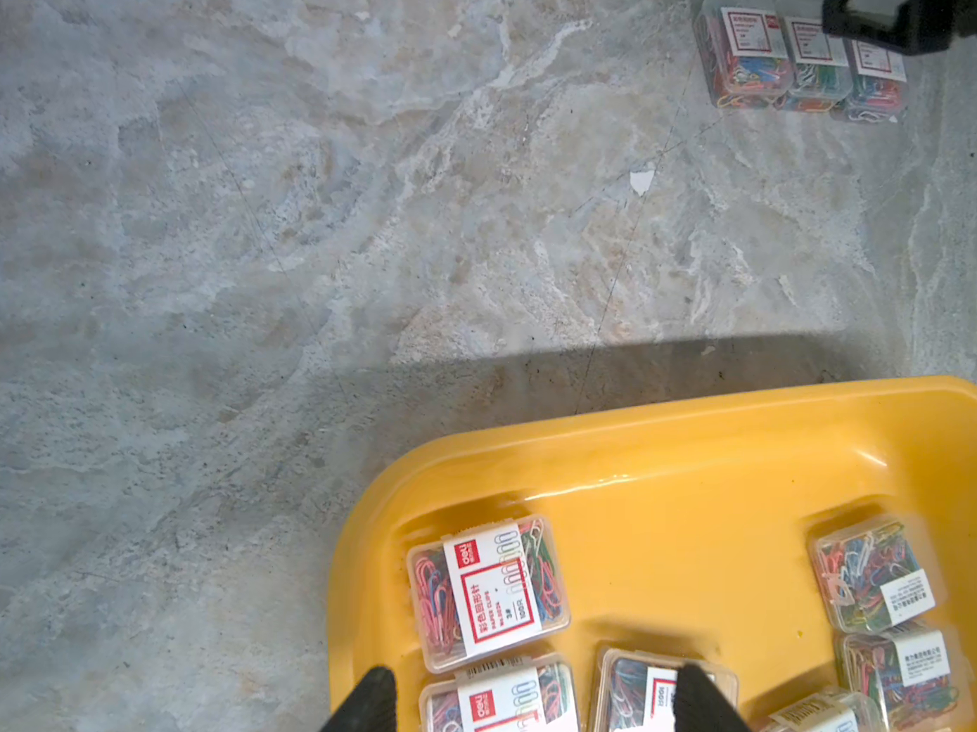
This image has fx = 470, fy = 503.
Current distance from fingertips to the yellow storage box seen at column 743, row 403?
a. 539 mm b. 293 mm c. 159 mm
c
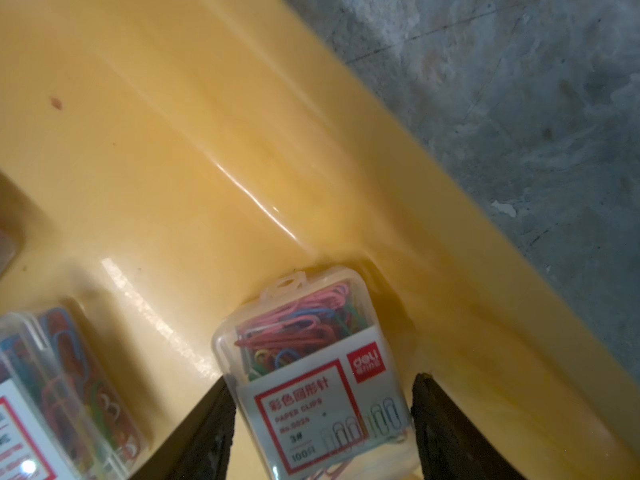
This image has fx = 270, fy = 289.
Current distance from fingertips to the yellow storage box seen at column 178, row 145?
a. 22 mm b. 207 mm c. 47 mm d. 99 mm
d
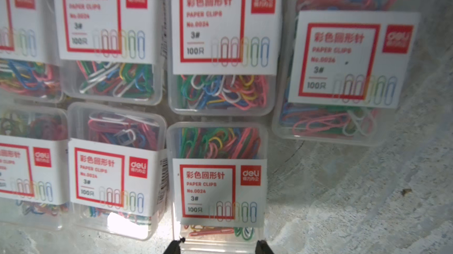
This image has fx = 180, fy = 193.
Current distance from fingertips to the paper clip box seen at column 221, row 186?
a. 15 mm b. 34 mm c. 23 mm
b
